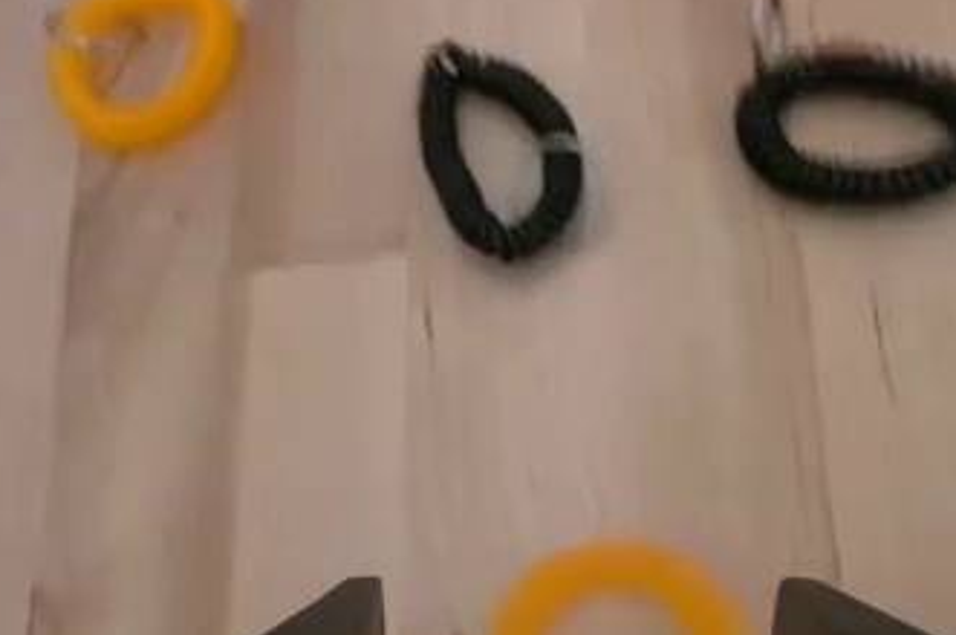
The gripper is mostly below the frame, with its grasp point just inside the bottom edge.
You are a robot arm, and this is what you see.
How far are the fingers' ends from the black spring keychain seen at (x=865, y=73)?
Options: 31.9 centimeters | 4.8 centimeters | 17.0 centimeters | 9.0 centimeters
17.0 centimeters

